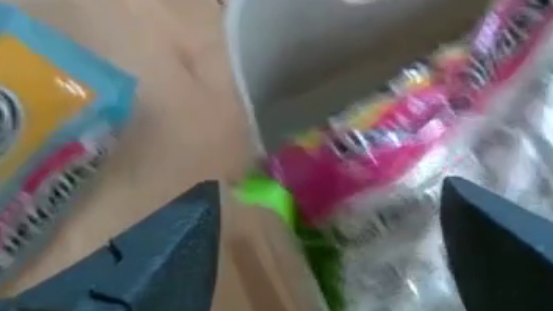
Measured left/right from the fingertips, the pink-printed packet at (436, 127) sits 2 cm to the right.
